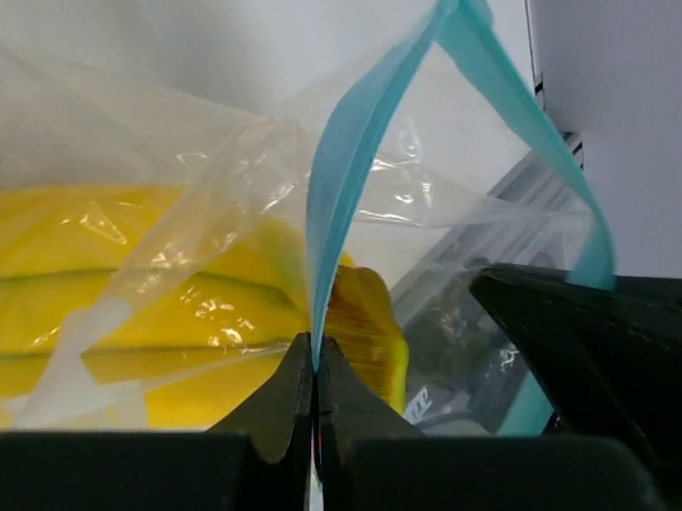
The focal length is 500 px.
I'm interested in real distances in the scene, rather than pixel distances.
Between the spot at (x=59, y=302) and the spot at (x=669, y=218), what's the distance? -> Approx. 63.1 centimeters
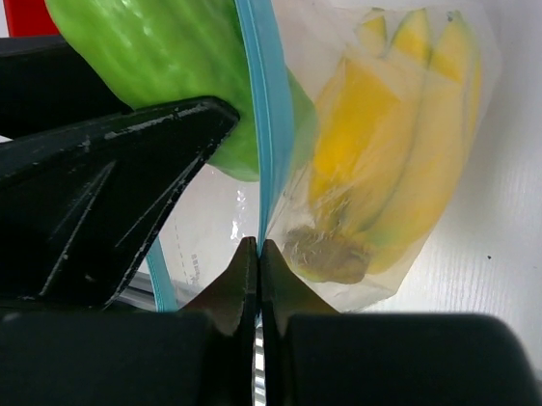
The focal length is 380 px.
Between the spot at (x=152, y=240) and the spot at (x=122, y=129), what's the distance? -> Approx. 4.2 centimeters
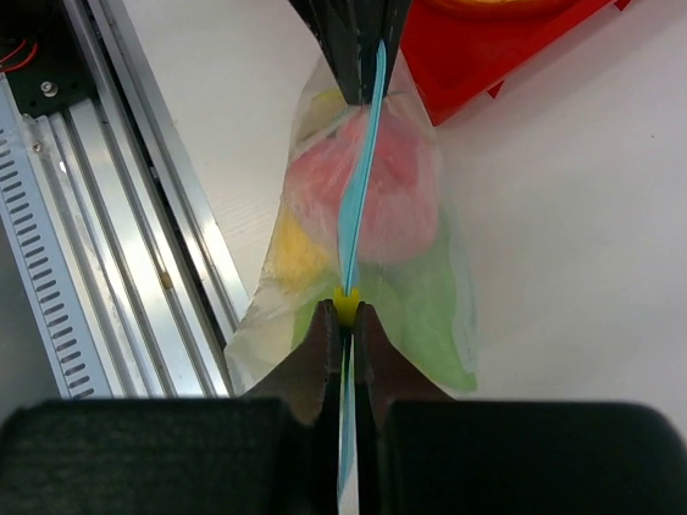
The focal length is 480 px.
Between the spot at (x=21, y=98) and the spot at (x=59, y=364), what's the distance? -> Approx. 24.3 centimeters
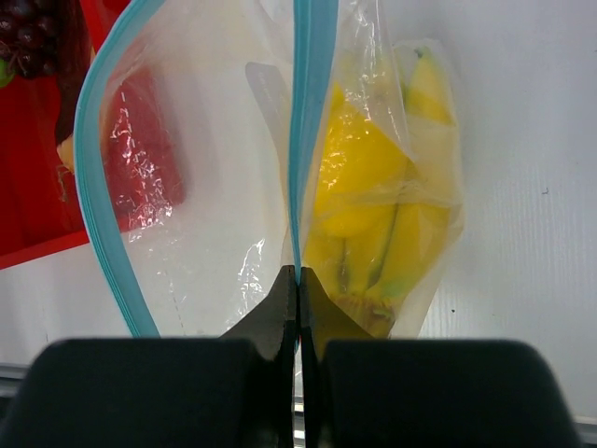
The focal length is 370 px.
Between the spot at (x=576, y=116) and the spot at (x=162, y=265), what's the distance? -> Approx. 40.6 centimeters
